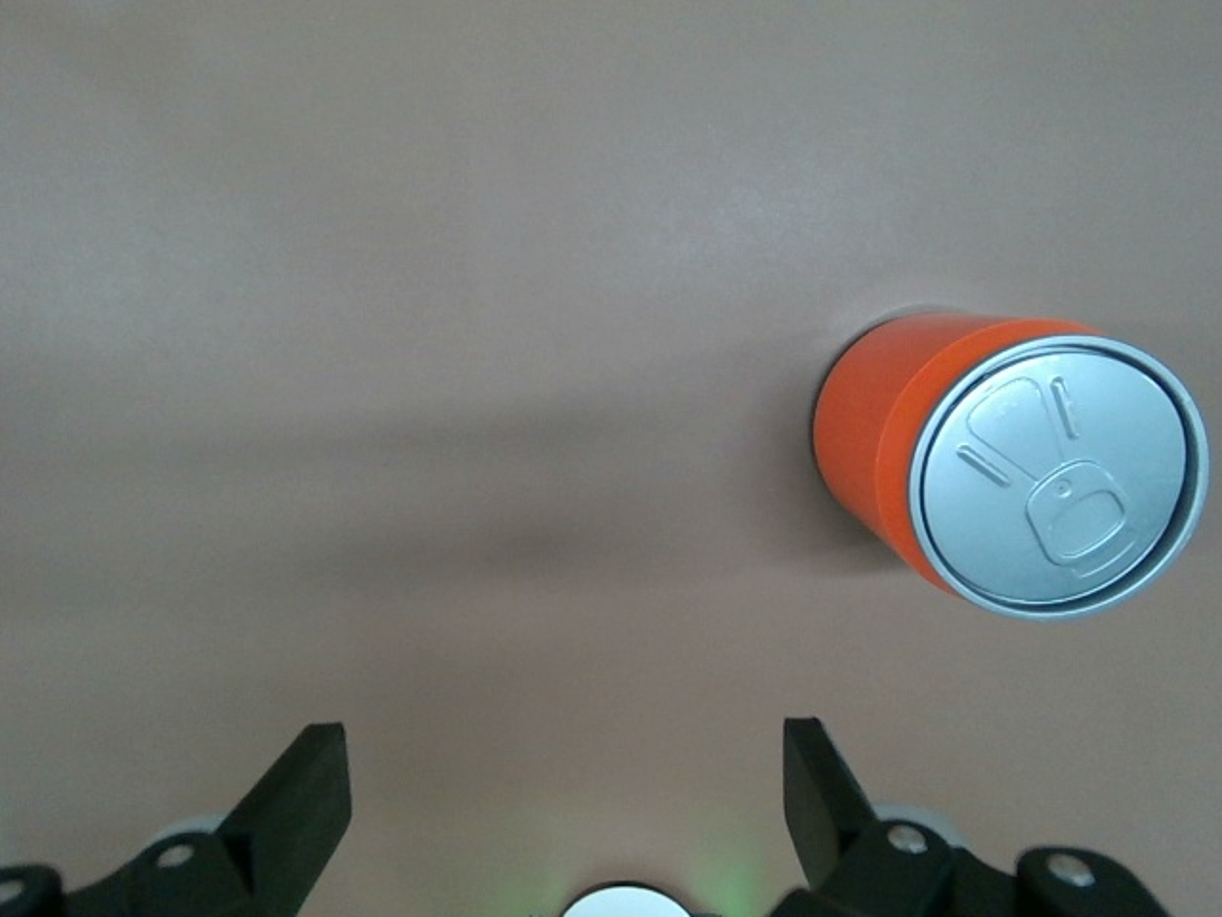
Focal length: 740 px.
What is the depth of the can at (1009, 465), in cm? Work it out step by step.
True size: about 17.2 cm
Endpoints: (1000, 611), (1019, 318)
Apparent size = sqrt((1019 - 1000)^2 + (611 - 318)^2) = 294 px
Distance = focal length * true size / apparent size = 740 * 17.2 / 294 = 43.3 cm
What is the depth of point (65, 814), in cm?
72.4
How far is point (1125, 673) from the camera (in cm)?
65.0
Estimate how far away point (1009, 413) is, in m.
0.407
